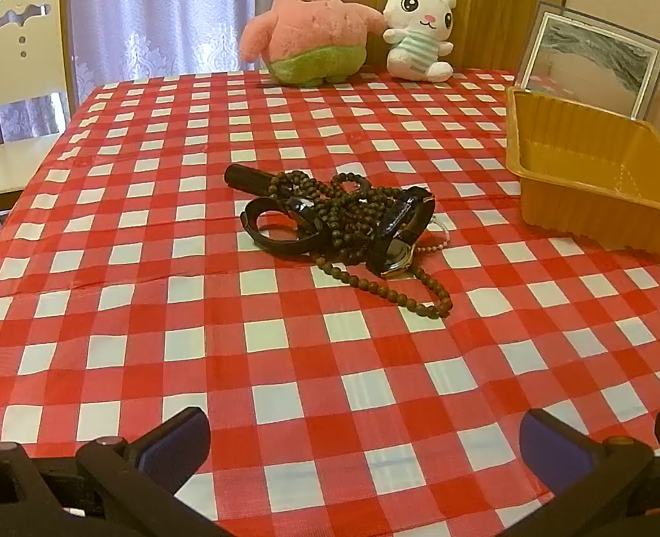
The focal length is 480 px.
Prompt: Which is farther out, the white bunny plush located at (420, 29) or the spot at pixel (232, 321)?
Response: For the white bunny plush located at (420, 29) versus the spot at pixel (232, 321), the deeper object is the white bunny plush located at (420, 29).

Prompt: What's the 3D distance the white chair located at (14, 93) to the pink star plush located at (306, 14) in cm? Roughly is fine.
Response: The direct distance between the white chair located at (14, 93) and the pink star plush located at (306, 14) works out to 126 cm.

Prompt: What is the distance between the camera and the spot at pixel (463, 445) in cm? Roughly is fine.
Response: The estimated depth of the spot at pixel (463, 445) from the camera is 25 cm.

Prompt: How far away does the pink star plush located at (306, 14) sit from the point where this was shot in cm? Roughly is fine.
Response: The pink star plush located at (306, 14) appears at a camera distance of 62 cm.

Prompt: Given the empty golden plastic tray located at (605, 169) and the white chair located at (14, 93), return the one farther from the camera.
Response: Given the empty golden plastic tray located at (605, 169) and the white chair located at (14, 93), the farther one from the lens is the white chair.

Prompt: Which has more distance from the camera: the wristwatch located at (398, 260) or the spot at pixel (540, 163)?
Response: Given the spot at pixel (540, 163) and the wristwatch located at (398, 260), the farther one from the lens is the spot at pixel (540, 163).

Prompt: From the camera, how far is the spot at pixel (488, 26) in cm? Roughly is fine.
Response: The estimated depth of the spot at pixel (488, 26) from the camera is 77 cm.

